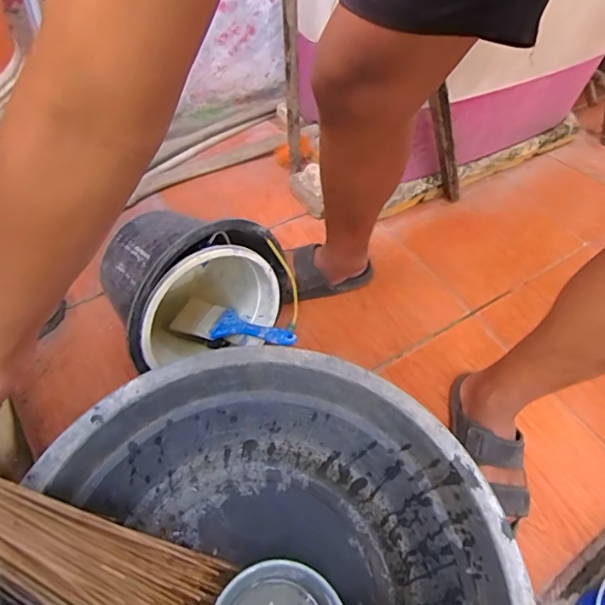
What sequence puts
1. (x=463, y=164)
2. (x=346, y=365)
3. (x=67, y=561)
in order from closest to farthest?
1. (x=67, y=561)
2. (x=346, y=365)
3. (x=463, y=164)

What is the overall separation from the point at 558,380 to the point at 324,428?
319 mm

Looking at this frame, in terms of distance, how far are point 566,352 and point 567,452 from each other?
1.110ft

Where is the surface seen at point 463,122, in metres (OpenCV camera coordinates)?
(0.352, -0.393, 1.043)

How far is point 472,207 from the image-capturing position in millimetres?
1189

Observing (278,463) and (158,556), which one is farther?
(278,463)

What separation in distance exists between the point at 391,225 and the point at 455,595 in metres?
0.740

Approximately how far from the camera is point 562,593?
69.8cm

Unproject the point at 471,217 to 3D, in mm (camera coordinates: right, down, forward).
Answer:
(410, -206, 1161)

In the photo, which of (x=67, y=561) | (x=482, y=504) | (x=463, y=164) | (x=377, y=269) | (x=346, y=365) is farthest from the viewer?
(x=463, y=164)

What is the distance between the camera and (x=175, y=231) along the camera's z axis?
2.277 ft

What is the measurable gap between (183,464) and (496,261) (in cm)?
78.3

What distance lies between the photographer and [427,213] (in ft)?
3.712

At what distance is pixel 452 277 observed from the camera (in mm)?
1030

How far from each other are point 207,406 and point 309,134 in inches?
31.64

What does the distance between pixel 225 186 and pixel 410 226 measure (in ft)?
1.519

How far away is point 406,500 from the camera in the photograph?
2.049ft

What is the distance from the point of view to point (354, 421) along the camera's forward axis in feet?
2.084

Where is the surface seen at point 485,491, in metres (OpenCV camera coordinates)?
(0.202, 0.209, 0.531)

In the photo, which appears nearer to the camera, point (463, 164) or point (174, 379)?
point (174, 379)

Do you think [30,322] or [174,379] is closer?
[30,322]

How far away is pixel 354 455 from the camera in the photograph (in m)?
0.669

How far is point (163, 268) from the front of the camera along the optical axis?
629mm
